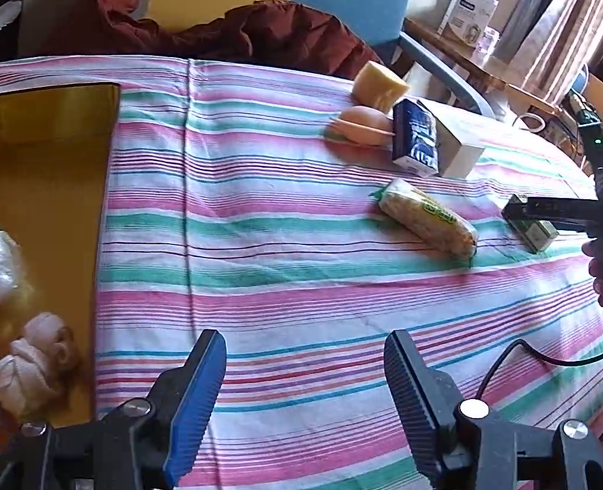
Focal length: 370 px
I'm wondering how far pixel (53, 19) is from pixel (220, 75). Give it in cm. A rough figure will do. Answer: 71
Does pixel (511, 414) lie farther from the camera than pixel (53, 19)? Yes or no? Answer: no
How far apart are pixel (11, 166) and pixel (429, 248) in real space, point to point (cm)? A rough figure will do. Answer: 36
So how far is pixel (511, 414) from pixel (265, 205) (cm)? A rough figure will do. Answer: 24
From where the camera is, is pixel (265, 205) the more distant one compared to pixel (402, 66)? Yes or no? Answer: no
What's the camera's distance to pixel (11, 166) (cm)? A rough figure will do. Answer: 23
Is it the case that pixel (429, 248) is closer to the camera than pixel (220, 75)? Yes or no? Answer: yes
